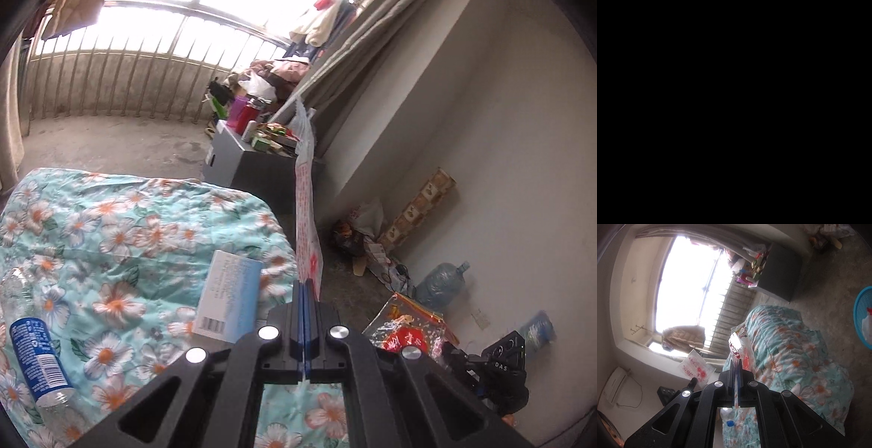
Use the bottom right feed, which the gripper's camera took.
**between pixel (780,403) and pixel (654,289) which is further from camera**
pixel (654,289)

**Give the depth of pixel (710,284) relative to the camera.**
204 cm

**Please determine how far apart pixel (705,310) and pixel (698,334) are.**
62 cm

